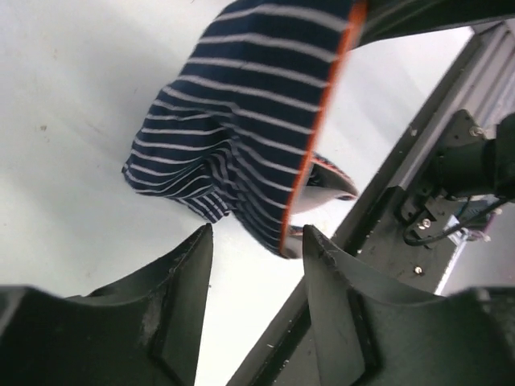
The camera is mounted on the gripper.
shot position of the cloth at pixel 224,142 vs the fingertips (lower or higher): higher
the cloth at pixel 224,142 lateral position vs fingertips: left: 12 mm
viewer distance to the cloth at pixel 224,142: 121 mm
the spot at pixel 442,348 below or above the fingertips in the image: below
